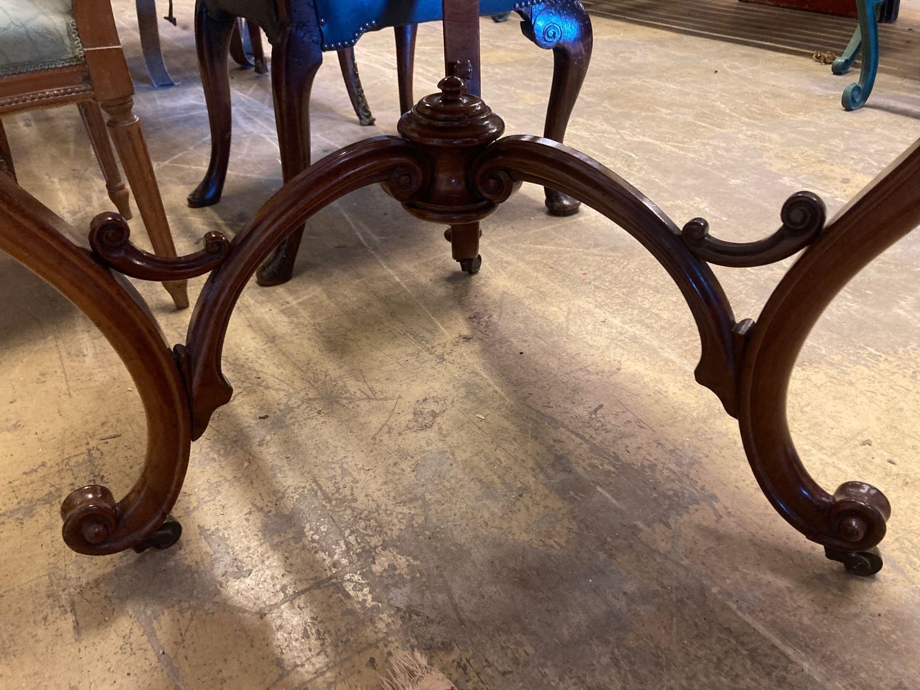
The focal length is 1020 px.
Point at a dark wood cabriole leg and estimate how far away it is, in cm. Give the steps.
Location: (291, 129)
Edges: (278, 284), (308, 8)
Size in pixels = √((308 − 278)² + (284 − 8)²) = 278 px
True size ≈ 40.0 cm
Depth = focal length × true size ÷ size in pixels = 1020 × 40.0 ÷ 278 = 146.8 cm
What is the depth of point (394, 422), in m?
1.278
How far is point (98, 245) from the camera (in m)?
0.979
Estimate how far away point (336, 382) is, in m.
1.356
